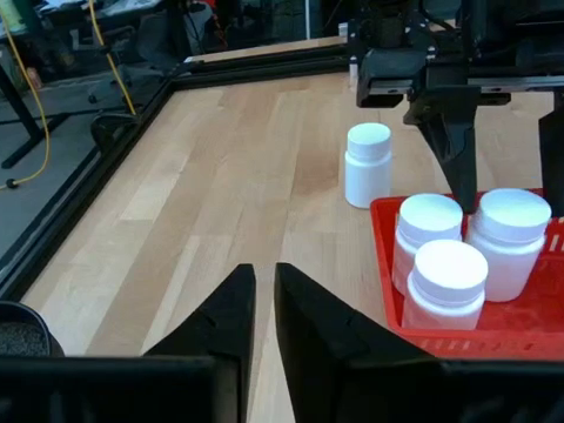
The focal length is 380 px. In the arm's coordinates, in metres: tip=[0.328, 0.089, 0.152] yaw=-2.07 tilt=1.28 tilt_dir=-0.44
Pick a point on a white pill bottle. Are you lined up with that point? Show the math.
White pill bottle: at (367, 154)
Where the gripper would land if it went straight down: below the image
Error right in the image: about 0.085 m
Error up in the image: about 0.203 m
Image right, in the arm's axes = (cos(yaw), sin(yaw)) = (cos(-2.07), sin(-2.07)) = (-0.479, -0.878)
Image up, in the arm's axes = (-sin(yaw), cos(yaw)) = (0.878, -0.479)
Move = error right * image right + error up * image up = 0.085 * (-0.479, -0.878) + 0.203 * (0.878, -0.479) = (0.138, -0.172) m
Goal = tip + move = (0.328, 0.089) + (0.138, -0.172) = (0.466, -0.083) m
Length of the move = sqrt(0.138^2 + (-0.172)^2) = 0.221 m
Lined up (within 0.02 m)? 0.221 >= 0.02, so no
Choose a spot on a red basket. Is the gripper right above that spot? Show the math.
Red basket: at (537, 319)
Where the gripper would land if it went straight down: below the image
Error right in the image: about 0.155 m
Error up in the image: about 0.073 m
Image right, in the arm's axes = (cos(yaw), sin(yaw)) = (cos(-2.07), sin(-2.07)) = (-0.479, -0.878)
Image up, in the arm's axes = (-sin(yaw), cos(yaw)) = (0.878, -0.479)
Move = error right * image right + error up * image up = 0.155 * (-0.479, -0.878) + 0.073 * (0.878, -0.479) = (-0.010, -0.171) m
Goal = tip + move = (0.328, 0.089) + (-0.010, -0.171) = (0.318, -0.082) m
Length of the move = sqrt((-0.010)^2 + (-0.171)^2) = 0.171 m
Lined up (within 0.02 m)? 0.171 >= 0.02, so no
